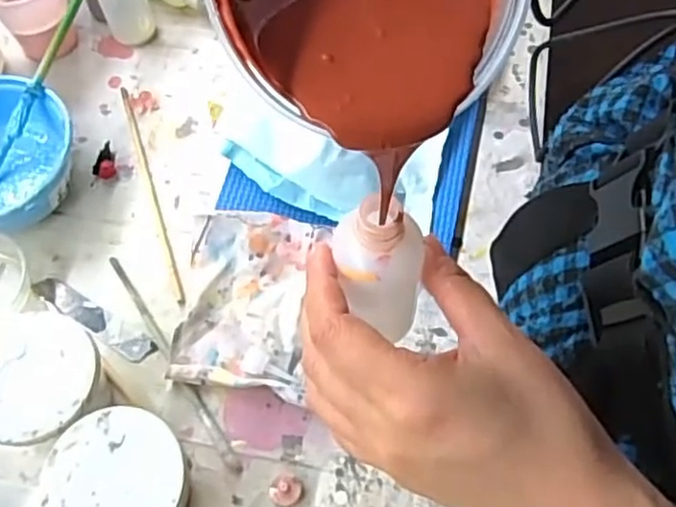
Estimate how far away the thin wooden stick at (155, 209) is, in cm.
51.3
